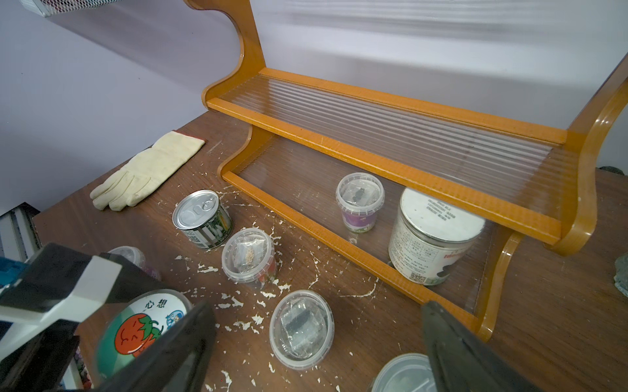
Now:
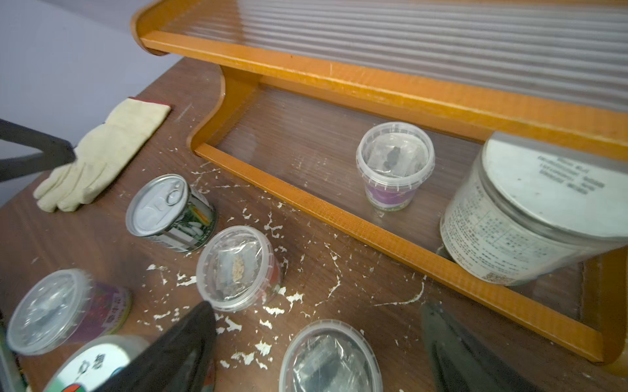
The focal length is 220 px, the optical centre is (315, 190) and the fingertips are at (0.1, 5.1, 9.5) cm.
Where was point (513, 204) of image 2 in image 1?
[409, 222]
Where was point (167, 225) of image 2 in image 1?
[202, 224]
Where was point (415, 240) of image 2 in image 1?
[373, 254]
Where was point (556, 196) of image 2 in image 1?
[431, 220]
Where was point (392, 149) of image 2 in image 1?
[359, 189]
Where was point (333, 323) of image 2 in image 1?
[308, 291]
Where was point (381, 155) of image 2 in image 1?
[352, 192]
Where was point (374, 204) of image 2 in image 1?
[347, 226]
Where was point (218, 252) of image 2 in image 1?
[237, 244]
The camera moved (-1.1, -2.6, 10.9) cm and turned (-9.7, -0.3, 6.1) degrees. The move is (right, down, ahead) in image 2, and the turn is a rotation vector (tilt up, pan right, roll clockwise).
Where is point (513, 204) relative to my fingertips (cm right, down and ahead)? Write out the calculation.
Match in image 1: (409, 222)
Lens distortion: small
Without the rotation = (409, 222) rotated by (9.7, 0.3, -6.1) degrees = (411, 174)
Disparity in x = 411 - 513 = -102 px
Pixels from centre = 411 - 315 = 96 px
Depth = (focal length * move right - pixels from centre * move ahead) / disparity = (220 * (-1.1) - 96 * 10.9) / (-102) = (-242 - 1046.4) / (-102) = -1288.4 / (-102) = 12.6 cm
Right of the camera = (x - centre x) * depth / focal length = (513 - 315) * 12.6 / 220 = 11.3 cm
Down from the camera = (y - centre y) * depth / focal length = (204 - 190) * 12.6 / 220 = 0.8 cm
Offset = (right, down, depth) - fingertips = (11.3, 0.8, 12.6) - (0.1, 5.1, 9.5) = (11.2, -4.3, 3.1) cm
Is that point where the fingertips would close? no
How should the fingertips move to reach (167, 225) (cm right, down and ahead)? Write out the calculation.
Match in image 1: (202, 224)
Lens distortion: small
Without the rotation = (202, 224) rotated by (9.7, 0.3, -6.1) degrees = (207, 198)
Disparity in x = 207 - 167 = 40 px
Pixels from centre = 207 - 315 = -108 px
Depth = (focal length * move right - pixels from centre * move ahead) / disparity = (220 * (-1.1) - (-108) * 10.9) / 40 = (-242 - (-1177.2)) / 40 = 935.2 / 40 = 23.4 cm
Right of the camera ≈ -15.7 cm
Down from the camera ≈ 3.5 cm
Offset = (right, down, depth) - fingertips = (-15.7, 3.5, 23.4) - (0.1, 5.1, 9.5) = (-15.8, -1.6, 13.9) cm
Is that point where the fingertips would close? no
